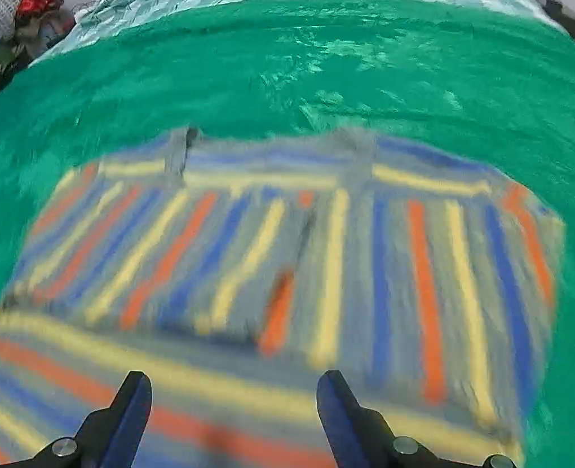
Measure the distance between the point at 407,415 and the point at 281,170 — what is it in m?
0.190

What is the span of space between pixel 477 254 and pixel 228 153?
0.211 m

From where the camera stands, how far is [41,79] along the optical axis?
734 millimetres

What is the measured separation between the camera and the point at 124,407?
0.261 feet

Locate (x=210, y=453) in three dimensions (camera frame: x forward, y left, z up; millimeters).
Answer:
(146, 36, -109)

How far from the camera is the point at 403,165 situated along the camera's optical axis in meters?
0.247

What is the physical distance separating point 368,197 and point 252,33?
1.408ft

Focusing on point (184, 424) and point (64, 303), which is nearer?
point (184, 424)

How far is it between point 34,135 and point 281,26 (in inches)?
17.52

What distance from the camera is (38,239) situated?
0.892 ft

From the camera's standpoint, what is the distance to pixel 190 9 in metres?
0.795

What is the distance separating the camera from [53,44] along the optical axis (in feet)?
5.004

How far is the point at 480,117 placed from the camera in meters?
0.286

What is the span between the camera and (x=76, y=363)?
18.7 centimetres

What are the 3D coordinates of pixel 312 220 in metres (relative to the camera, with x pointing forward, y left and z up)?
(0.230, -0.017, 0.009)

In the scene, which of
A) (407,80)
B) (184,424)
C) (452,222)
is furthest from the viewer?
(407,80)

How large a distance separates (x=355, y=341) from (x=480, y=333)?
7.1 cm

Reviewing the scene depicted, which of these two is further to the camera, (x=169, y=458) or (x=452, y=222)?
(x=452, y=222)

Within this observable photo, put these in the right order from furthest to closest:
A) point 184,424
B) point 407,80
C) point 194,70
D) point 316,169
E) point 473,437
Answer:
point 194,70 > point 407,80 > point 316,169 > point 184,424 > point 473,437

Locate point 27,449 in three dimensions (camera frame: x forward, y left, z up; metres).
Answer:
(0.147, 0.166, -0.136)

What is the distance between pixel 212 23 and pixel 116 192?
0.491m

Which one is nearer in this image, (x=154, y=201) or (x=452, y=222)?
(x=452, y=222)

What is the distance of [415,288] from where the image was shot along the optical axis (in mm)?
187
